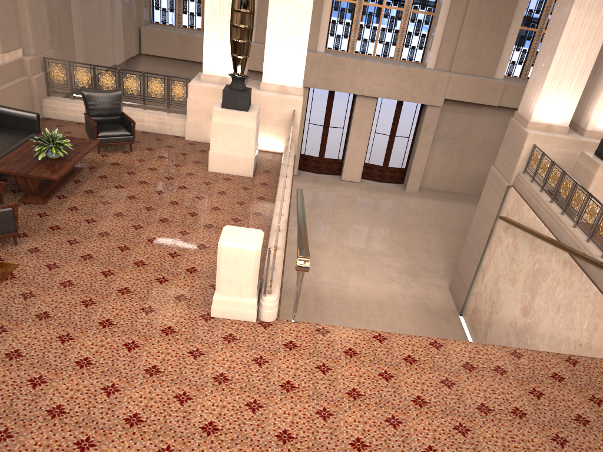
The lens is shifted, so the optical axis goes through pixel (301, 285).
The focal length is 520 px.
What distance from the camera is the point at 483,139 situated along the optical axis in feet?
53.7

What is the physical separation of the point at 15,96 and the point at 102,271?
4.83 m

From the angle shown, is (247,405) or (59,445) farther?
(247,405)

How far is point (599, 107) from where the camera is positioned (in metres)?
9.01

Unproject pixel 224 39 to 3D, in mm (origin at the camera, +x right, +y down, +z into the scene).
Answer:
(-1278, -4067, 8559)

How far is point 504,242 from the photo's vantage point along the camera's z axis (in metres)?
9.46

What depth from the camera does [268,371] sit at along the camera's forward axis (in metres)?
4.50

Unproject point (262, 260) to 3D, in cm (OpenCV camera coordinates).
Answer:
(-46, -29, 606)

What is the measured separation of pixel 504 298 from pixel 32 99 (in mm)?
8904

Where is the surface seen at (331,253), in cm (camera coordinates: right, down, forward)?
(74, -77, 1260)

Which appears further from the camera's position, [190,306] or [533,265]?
[533,265]

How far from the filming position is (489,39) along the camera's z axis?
1452cm

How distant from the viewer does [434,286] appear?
39.2ft

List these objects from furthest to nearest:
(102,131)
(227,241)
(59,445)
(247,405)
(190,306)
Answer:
(102,131), (190,306), (227,241), (247,405), (59,445)

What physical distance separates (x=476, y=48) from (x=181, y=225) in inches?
471

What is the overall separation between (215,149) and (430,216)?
9.00 metres

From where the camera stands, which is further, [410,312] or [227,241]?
[410,312]

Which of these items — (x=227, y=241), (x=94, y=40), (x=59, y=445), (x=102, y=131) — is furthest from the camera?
(x=94, y=40)

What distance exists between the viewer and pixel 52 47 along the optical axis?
378 inches

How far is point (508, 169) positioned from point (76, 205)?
744 cm

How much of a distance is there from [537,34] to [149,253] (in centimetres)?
1428

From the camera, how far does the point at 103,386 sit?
4.10 meters

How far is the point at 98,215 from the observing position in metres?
6.43
